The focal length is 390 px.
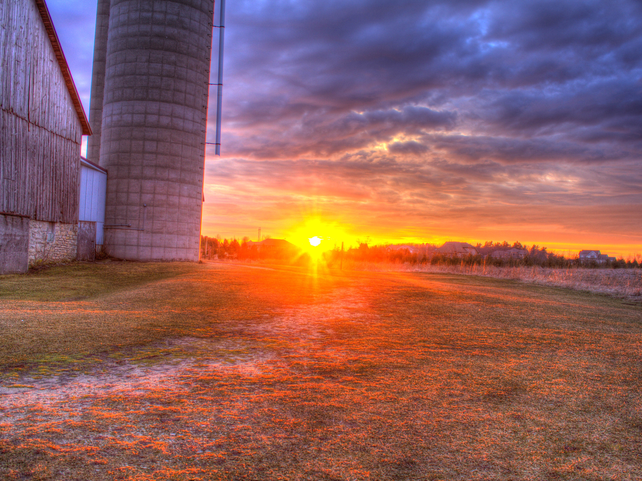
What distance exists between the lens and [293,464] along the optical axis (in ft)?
8.80

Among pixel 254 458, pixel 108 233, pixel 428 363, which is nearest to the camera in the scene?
pixel 254 458

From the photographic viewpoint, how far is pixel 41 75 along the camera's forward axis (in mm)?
16595

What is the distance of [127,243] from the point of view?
22.5 metres

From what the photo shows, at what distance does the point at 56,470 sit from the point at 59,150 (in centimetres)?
1943

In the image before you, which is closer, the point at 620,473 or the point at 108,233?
the point at 620,473

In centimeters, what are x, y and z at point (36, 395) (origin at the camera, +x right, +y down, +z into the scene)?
(-278, 152, 376)

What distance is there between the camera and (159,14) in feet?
74.4

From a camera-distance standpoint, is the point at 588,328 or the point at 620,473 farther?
the point at 588,328

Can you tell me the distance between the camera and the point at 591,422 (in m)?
3.61

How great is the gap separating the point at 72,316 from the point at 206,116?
64.2ft

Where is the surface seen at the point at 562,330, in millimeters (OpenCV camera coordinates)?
(4948, 1838, 8120)

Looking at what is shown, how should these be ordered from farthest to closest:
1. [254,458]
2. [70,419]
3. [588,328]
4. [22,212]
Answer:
[22,212] → [588,328] → [70,419] → [254,458]

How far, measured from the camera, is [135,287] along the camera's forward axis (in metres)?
13.5

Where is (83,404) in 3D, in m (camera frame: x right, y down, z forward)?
(-2.20, 1.52, 3.57)

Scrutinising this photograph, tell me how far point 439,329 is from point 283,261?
45514 millimetres

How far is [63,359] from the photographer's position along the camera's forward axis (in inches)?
198

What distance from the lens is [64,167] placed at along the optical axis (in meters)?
18.3

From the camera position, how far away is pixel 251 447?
9.48ft

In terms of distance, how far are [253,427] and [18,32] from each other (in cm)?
1932

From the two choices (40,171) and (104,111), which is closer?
(40,171)

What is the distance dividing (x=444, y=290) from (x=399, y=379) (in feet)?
32.5

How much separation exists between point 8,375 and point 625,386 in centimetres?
708
